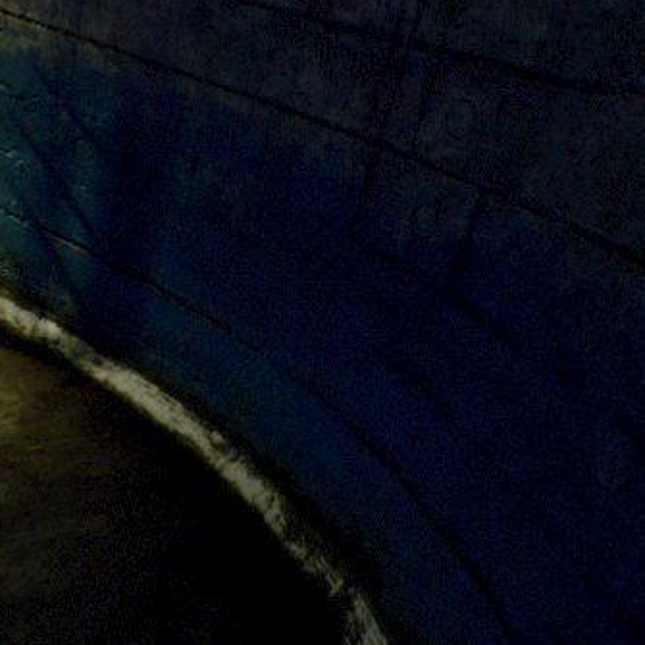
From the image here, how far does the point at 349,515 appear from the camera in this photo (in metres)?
2.31

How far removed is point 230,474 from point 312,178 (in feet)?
4.39

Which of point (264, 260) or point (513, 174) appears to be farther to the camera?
point (264, 260)

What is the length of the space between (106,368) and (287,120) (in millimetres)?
1634

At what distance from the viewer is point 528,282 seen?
163cm

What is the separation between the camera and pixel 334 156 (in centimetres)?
223

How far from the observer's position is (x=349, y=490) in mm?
2302

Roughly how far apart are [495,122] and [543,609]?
1279 mm

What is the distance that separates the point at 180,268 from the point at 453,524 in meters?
1.68

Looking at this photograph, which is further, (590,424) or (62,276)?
(62,276)

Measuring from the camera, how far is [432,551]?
193 cm

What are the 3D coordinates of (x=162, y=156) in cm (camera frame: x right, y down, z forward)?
(-72, -76, 277)

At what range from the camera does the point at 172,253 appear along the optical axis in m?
2.86

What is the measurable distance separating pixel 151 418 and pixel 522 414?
1.95 meters

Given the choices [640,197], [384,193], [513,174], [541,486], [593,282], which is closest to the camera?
[640,197]

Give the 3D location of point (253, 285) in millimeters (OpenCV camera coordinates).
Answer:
(-291, -159, 2607)

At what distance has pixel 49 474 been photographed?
8.31ft

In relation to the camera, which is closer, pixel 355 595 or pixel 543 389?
pixel 543 389

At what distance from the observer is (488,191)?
69.4 inches

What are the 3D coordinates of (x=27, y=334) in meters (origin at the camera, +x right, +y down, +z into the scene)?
(-1.61, 0.06, 3.38)

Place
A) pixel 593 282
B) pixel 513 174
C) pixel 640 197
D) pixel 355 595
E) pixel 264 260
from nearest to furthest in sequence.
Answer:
pixel 640 197
pixel 593 282
pixel 513 174
pixel 355 595
pixel 264 260

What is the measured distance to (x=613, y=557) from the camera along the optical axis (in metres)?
1.33

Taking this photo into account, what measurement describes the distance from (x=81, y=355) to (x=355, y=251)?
69.8 inches
